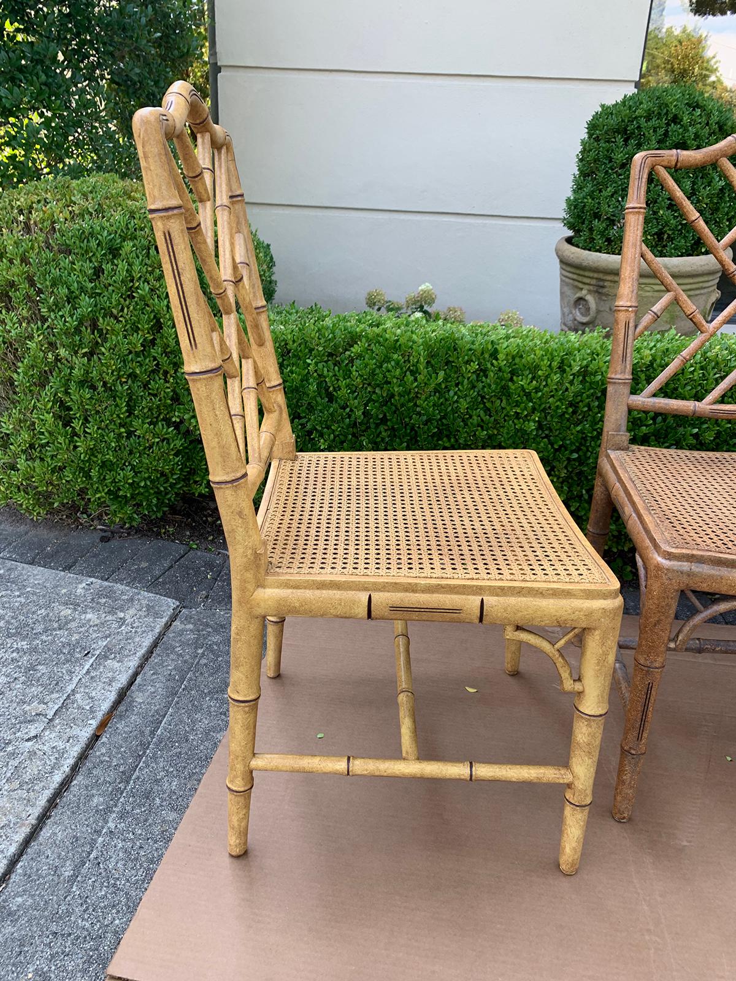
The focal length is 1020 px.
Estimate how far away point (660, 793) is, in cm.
155.3
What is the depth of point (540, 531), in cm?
138.5
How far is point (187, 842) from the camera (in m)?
1.44
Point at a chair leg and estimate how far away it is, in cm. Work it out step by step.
Pixel: (587, 735)
Endpoints: (565, 874), (621, 603)
Apparent span = sqrt((621 - 565)**2 + (874 - 603)**2) = 277 px
Actual span ~ 35.4 cm
Distance = focal length * actual span / apparent span = 1020 * 35.4 / 277 = 130.4 cm
